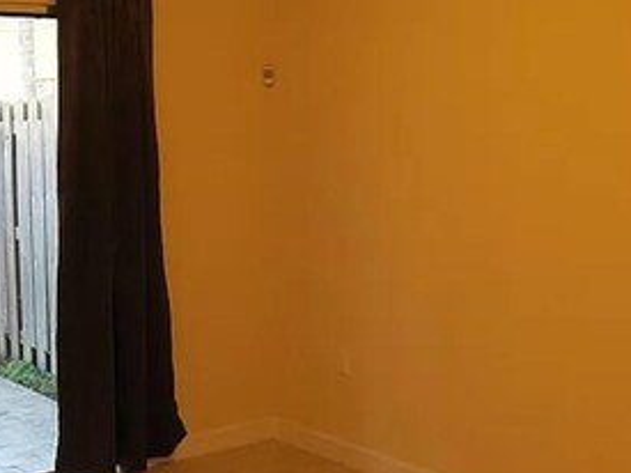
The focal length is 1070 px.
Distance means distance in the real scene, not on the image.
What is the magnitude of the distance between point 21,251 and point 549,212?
214 cm

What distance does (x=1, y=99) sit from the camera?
4.22 metres

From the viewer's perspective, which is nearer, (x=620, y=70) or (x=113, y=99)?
(x=620, y=70)

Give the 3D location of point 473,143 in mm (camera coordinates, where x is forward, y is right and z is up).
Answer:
(3866, 575, 338)

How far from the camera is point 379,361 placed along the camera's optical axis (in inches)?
172

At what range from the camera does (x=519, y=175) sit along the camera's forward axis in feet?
12.2

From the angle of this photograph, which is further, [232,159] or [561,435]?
[232,159]

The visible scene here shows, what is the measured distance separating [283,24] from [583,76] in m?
1.63

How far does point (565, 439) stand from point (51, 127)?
2.31 metres

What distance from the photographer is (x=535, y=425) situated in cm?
375

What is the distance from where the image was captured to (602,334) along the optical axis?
3.49 meters

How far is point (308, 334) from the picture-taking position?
15.5ft

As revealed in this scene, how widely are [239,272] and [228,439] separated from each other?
750 mm

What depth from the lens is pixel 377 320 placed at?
4.36m

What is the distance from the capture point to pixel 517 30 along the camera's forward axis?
144 inches

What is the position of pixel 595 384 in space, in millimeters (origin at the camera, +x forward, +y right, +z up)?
(3530, 921, -486)

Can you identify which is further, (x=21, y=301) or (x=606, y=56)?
(x=21, y=301)

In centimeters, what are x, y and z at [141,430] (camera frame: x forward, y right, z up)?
(438, -71, -79)

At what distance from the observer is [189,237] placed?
4.63 m

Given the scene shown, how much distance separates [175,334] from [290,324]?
531 millimetres

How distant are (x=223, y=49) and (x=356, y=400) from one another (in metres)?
1.62
